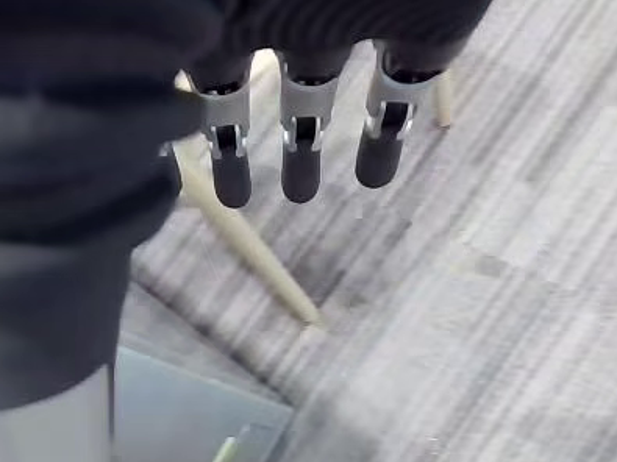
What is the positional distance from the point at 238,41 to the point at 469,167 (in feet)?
2.34

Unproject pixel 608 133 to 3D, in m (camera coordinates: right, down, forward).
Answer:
(0.386, -0.124, 0.740)

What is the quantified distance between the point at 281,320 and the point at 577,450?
0.38 meters

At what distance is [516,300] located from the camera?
667 mm

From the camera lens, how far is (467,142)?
30.89 inches

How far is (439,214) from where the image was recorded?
742mm

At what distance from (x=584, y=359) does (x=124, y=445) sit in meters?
0.53

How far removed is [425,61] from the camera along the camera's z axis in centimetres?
12.1

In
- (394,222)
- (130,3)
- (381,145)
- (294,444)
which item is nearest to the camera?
(130,3)

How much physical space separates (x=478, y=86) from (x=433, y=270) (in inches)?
12.05

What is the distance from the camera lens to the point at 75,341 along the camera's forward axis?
0.06 m

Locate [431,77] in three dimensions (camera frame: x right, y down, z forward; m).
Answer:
(0.031, -0.039, 0.140)

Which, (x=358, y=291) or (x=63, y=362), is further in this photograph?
(x=358, y=291)

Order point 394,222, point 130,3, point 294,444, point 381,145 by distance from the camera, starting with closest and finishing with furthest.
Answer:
1. point 130,3
2. point 381,145
3. point 294,444
4. point 394,222

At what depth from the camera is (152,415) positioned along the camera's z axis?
1.290 feet

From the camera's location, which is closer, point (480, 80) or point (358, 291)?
point (358, 291)

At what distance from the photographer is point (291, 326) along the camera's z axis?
0.71 m

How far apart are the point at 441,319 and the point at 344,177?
10.64 inches

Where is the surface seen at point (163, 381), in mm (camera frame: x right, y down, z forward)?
(-121, 126, 391)

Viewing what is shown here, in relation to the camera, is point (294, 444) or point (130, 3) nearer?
point (130, 3)

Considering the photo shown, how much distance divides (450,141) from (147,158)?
30.52 inches

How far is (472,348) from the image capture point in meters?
0.65

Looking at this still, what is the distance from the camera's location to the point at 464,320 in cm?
66.8
